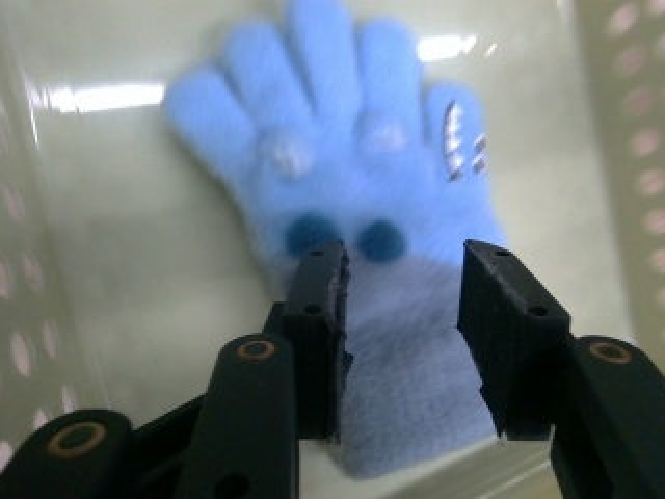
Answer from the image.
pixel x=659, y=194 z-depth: 6.1 in
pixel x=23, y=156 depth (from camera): 4.7 in
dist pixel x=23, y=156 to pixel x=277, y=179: 2.5 in
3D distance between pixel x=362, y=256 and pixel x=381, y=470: 1.8 in
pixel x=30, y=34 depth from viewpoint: 4.9 in
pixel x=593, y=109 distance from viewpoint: 6.8 in
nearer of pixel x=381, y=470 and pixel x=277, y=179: Pixel x=381, y=470
